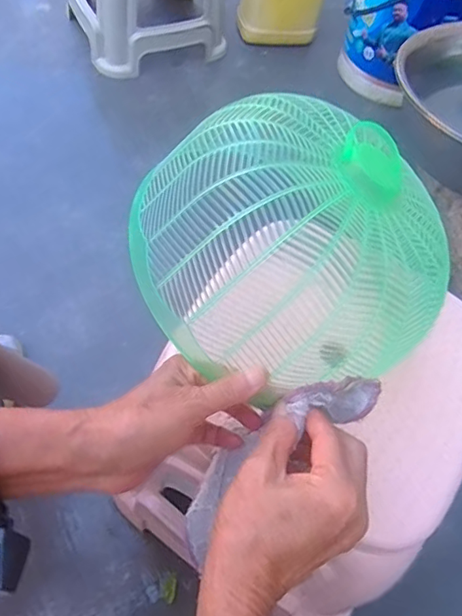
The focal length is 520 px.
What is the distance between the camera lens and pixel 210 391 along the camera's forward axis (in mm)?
318

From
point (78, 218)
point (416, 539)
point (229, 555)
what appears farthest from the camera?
point (78, 218)

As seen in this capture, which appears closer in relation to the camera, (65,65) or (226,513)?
(226,513)

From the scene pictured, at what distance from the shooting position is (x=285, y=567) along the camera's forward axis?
0.28 meters

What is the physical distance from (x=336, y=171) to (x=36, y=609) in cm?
62.4

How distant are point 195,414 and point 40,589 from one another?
49.0cm

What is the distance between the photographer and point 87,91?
3.666 ft

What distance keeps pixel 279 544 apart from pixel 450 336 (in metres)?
0.28

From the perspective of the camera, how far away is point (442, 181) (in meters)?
0.91

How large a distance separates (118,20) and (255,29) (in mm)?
345

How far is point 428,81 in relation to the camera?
0.88 m

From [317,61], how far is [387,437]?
109.9 centimetres

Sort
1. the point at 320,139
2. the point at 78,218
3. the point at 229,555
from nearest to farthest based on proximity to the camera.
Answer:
the point at 229,555 → the point at 320,139 → the point at 78,218

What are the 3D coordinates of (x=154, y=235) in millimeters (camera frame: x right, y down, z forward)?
(-51, -49, 342)

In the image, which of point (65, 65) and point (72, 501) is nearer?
point (72, 501)

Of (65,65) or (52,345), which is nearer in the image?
(52,345)

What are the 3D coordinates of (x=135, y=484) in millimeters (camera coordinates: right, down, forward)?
(-58, 105, 315)

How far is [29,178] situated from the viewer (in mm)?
946

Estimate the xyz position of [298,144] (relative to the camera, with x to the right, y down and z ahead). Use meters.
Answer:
(0.043, -0.105, 0.329)

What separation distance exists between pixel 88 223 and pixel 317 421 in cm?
70.4

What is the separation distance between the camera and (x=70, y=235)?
2.922 feet

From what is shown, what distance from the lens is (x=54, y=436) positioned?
0.29 m

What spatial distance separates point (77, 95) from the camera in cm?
110.1
